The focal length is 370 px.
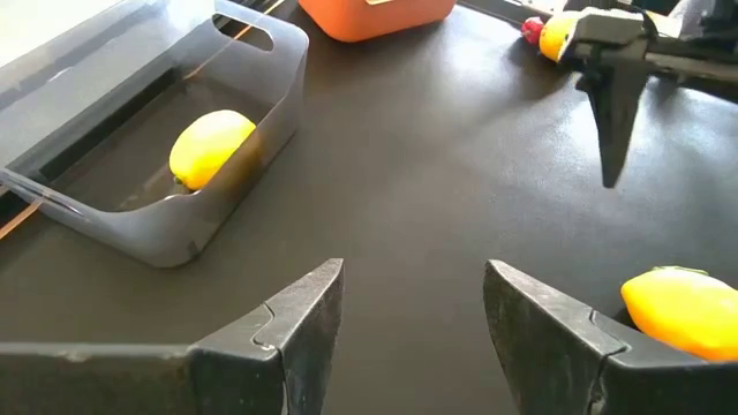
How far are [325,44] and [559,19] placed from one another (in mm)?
269

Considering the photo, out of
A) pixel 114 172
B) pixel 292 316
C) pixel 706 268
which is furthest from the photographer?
pixel 706 268

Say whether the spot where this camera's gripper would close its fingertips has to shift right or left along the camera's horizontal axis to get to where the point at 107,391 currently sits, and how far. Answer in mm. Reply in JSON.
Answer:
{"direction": "left", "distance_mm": 36}

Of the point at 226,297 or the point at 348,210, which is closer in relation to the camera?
the point at 226,297

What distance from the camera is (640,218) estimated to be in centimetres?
34.3

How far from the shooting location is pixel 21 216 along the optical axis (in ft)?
0.844

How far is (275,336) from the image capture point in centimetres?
6.2

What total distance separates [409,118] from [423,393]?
24.7cm

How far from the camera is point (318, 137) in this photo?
0.337m

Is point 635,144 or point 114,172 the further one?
point 635,144

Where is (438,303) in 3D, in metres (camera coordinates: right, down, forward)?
(0.048, 0.066, 0.269)

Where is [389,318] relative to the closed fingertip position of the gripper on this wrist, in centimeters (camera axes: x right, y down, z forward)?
(0.1, 5.5, 14.7)

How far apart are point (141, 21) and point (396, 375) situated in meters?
0.326

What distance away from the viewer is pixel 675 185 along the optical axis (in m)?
0.374

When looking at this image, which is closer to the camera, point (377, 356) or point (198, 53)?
point (377, 356)

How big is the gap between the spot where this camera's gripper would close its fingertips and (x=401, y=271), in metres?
0.171

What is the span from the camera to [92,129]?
291 mm

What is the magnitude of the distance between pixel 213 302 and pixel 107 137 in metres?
0.173

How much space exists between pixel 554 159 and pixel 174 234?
338mm

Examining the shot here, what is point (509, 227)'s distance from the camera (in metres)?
0.314

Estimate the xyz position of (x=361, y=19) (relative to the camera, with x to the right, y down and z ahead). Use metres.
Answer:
(-0.011, -0.201, 0.387)

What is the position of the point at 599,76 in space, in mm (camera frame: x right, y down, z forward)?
(138, -82, 225)

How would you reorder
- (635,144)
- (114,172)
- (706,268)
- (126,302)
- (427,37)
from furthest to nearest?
(427,37) > (635,144) > (706,268) > (114,172) > (126,302)

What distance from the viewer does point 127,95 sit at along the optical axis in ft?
1.007

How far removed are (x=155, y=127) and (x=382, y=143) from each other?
7.72 inches

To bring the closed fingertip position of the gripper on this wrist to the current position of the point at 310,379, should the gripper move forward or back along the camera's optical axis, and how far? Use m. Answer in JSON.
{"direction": "back", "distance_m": 0.032}

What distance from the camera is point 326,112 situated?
35.6 centimetres
